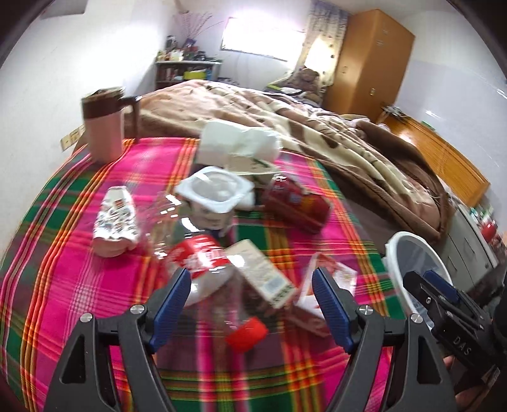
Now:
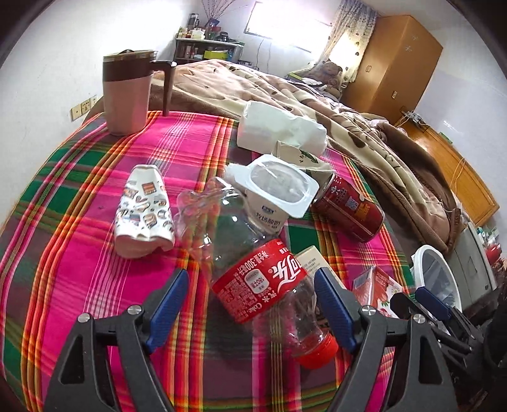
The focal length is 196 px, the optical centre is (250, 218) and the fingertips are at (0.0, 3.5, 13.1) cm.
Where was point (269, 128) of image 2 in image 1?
[223, 143]
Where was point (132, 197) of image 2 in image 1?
[107, 211]
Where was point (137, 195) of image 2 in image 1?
[111, 209]
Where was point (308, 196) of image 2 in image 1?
[239, 195]
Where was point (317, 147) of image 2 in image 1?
[268, 153]
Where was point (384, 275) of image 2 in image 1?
[331, 261]
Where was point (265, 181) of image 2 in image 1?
[202, 188]
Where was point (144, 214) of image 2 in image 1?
[115, 223]
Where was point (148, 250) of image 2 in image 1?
[118, 249]
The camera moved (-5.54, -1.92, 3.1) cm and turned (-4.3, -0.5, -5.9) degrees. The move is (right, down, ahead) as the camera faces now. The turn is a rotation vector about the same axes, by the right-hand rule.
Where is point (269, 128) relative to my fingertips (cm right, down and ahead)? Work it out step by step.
In image 1: (223, 143)
Lens distortion: too large to triangulate
Depth by eye ≈ 25.6 cm
Right of the camera ≈ 2.7 cm
Down from the camera ≈ -12.8 cm
Offset = (right, down, depth) − fingertips = (2.7, -12.8, 25.6) − (0.0, 3.5, 13.1) = (2.7, -16.3, 12.5) cm
Would closing now pinch that exact spot? no
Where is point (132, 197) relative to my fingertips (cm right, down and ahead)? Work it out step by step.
In image 1: (107, 211)
Lens distortion: too large to triangulate
Depth by eye ≈ 14.1 cm
Right of the camera ≈ -9.8 cm
Down from the camera ≈ -1.7 cm
Offset = (right, down, depth) − fingertips = (-9.8, -1.7, 14.1) − (0.0, 3.5, 13.1) = (-9.8, -5.2, 1.0) cm
Would closing now pinch that exact spot? no
